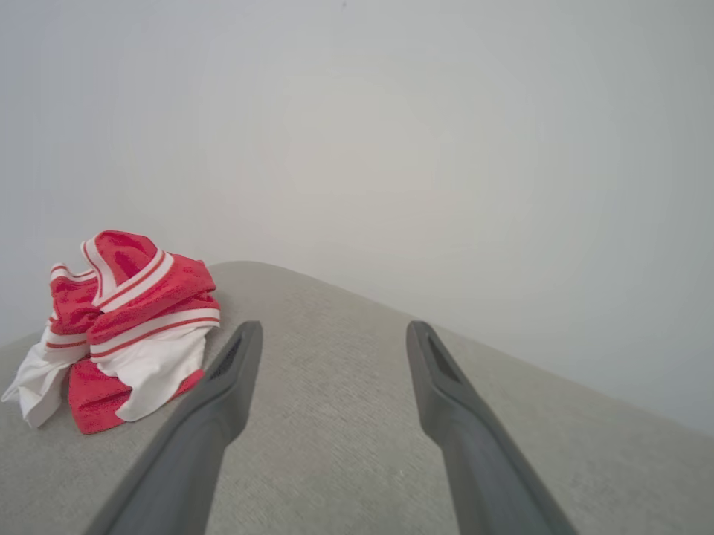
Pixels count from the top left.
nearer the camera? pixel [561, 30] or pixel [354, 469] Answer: pixel [354, 469]
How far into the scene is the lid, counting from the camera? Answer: no lid in this image
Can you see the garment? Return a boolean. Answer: true
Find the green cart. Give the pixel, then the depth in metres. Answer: no green cart visible
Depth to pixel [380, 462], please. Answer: ~0.25 m
